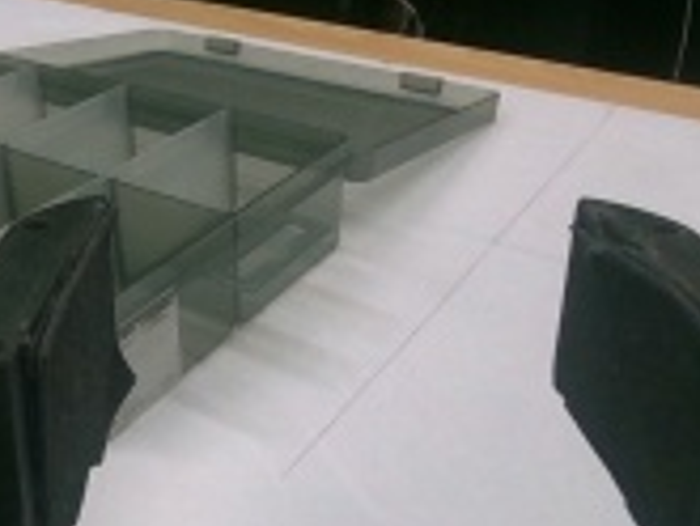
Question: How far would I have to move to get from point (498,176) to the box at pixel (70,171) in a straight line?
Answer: 17.5 centimetres

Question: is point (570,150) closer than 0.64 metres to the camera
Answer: yes

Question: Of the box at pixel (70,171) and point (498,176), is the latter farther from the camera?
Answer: yes

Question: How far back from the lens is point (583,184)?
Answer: 37.4 centimetres

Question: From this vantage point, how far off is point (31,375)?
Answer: 7.3 centimetres

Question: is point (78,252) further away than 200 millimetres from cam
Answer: no

